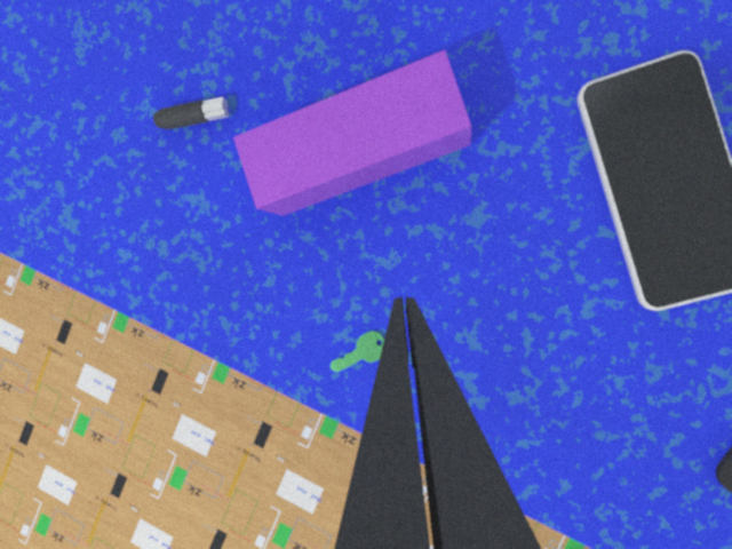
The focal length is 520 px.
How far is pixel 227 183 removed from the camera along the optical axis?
364mm

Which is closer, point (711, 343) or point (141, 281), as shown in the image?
point (711, 343)

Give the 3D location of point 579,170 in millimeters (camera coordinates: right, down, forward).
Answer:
(132, -64, 321)

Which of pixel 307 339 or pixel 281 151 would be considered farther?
pixel 307 339

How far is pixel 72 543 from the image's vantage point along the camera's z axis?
1099 mm

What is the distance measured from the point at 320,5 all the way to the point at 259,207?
15.0 cm

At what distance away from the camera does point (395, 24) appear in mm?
340

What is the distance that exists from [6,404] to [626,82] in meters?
1.299

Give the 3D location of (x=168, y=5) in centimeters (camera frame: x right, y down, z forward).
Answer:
(-14.0, -19.2, 37.0)

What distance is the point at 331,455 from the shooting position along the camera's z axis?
99.0cm

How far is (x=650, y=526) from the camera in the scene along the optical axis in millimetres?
317

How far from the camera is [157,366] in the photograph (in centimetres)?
105.5

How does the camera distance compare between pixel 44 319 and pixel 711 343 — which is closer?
pixel 711 343

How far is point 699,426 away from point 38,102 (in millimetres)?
503

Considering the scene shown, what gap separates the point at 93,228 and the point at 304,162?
0.186 meters

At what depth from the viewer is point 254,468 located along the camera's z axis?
1.020m

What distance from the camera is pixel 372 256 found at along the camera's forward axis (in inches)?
13.62

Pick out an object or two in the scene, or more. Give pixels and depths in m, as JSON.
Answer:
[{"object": "plug", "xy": [191, 113], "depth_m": 0.353}, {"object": "block", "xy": [356, 137], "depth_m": 0.300}, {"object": "phone", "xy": [665, 177], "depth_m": 0.304}, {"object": "key", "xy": [361, 351], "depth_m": 0.345}]
